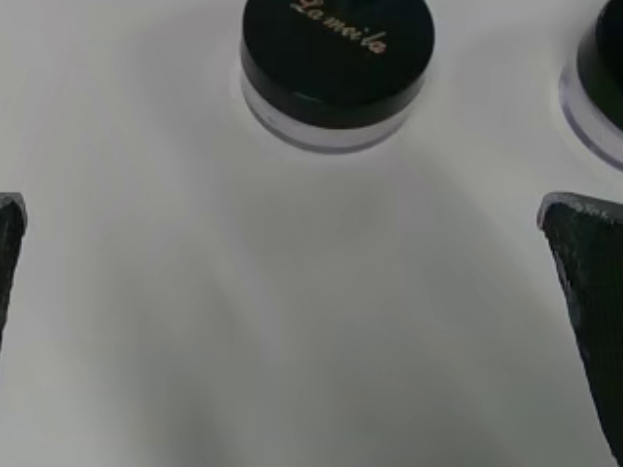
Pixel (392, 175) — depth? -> 8.6 inches
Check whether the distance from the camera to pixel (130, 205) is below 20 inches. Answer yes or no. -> Yes
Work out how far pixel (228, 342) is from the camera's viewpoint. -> 7.6 inches
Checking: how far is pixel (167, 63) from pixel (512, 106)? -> 4.1 inches
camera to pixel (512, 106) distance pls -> 9.1 inches
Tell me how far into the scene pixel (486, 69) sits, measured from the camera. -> 9.3 inches
